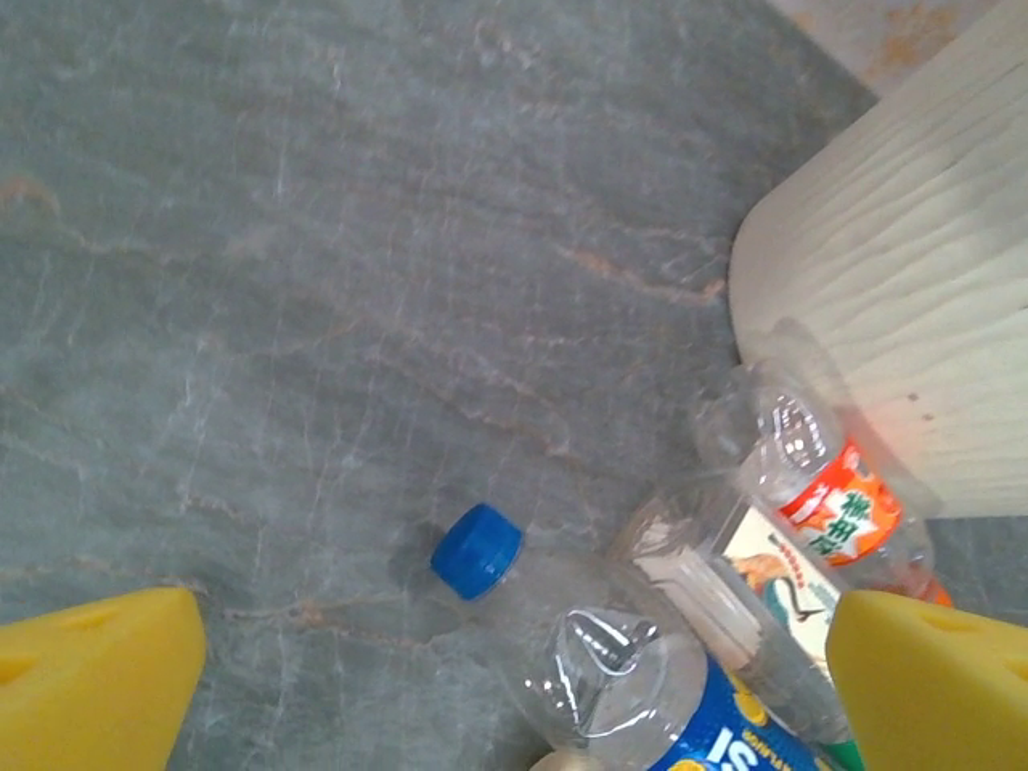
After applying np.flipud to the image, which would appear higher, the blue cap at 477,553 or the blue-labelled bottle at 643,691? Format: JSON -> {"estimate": "the blue-labelled bottle"}
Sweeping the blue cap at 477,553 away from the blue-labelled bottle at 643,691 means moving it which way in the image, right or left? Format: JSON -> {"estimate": "left"}
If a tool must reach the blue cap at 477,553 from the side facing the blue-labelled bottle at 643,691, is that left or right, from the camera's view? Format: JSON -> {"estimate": "right"}
